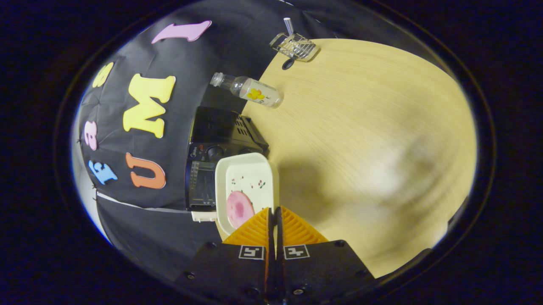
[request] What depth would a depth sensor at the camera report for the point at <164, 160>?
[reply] 59.1 centimeters.
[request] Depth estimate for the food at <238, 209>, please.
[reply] 19.2 centimeters.
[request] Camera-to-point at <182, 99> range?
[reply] 46.3 centimeters.
